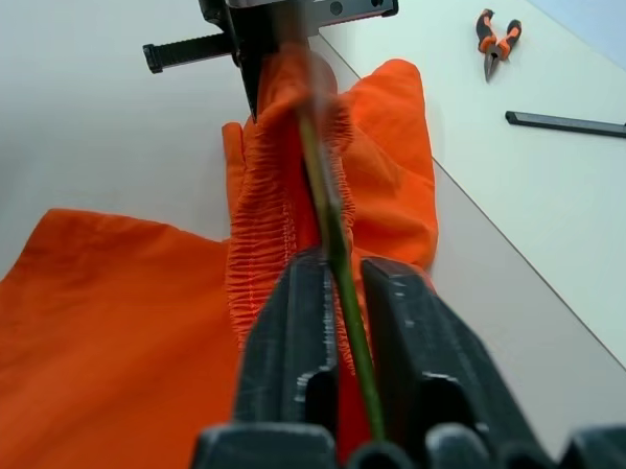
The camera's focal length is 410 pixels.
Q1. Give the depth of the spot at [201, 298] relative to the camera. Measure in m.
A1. Approximately 0.233 metres

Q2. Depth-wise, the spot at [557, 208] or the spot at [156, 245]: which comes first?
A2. The spot at [156, 245]

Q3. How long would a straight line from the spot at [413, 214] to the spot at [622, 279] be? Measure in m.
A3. Approximately 0.177 metres

